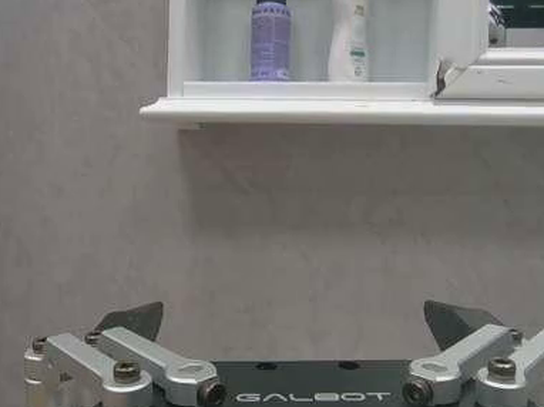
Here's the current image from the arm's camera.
Q: distance camera the spot at pixel (x=185, y=198)
(Unit: inches)
A: 27.1 inches
Q: the camera and the spot at pixel (x=506, y=26) more than 40 inches apart?
A: No
Q: What depth does the camera see the spot at pixel (x=40, y=64) at? (Unit: inches)
A: 28.0 inches
Q: What depth does the camera see the spot at pixel (x=299, y=187) at? (Unit: inches)
A: 26.4 inches
Q: Estimate the camera's range to the spot at pixel (x=168, y=292). (Unit: inches)
A: 27.5 inches
Q: How far away from the viewer does the spot at pixel (x=507, y=145) sit? (Unit: inches)
A: 25.0 inches
